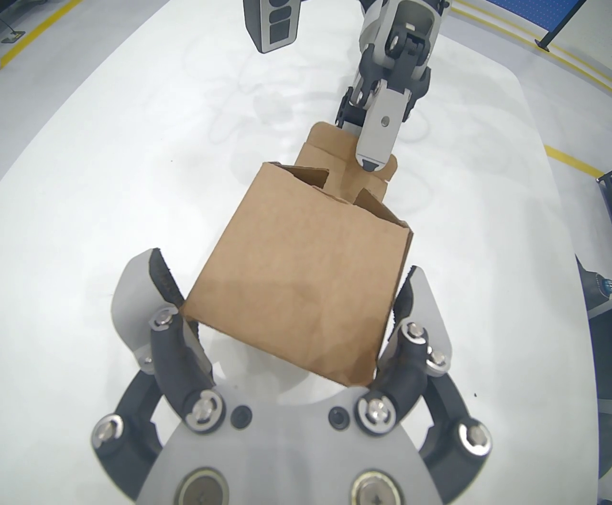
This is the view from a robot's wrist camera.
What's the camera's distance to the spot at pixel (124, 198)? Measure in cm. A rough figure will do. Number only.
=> 18
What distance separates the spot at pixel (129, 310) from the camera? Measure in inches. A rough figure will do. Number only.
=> 3
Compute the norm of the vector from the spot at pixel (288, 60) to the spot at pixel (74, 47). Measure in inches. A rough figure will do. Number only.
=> 68
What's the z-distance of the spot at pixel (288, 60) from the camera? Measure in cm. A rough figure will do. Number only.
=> 28
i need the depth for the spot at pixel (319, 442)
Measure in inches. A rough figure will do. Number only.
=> 2
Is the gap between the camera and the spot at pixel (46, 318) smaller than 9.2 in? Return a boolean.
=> true
